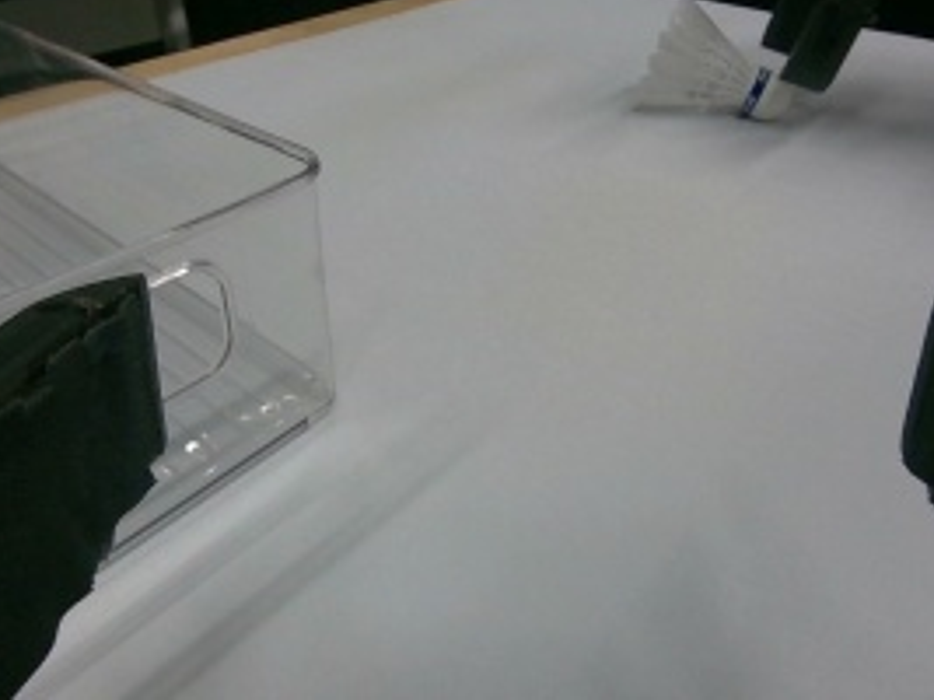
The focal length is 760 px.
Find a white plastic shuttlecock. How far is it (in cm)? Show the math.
Location: (704, 78)
Edge pixels: (658, 49), (780, 110)
Apparent span = sqrt((780 - 658)^2 + (110 - 49)^2) = 136 px
True span ≈ 7.5 cm
Distance = focal length * true span / apparent span = 760 * 7.5 / 136 = 41.9 cm
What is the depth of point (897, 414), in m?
0.23
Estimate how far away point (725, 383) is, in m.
0.24
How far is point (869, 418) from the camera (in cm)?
22.5
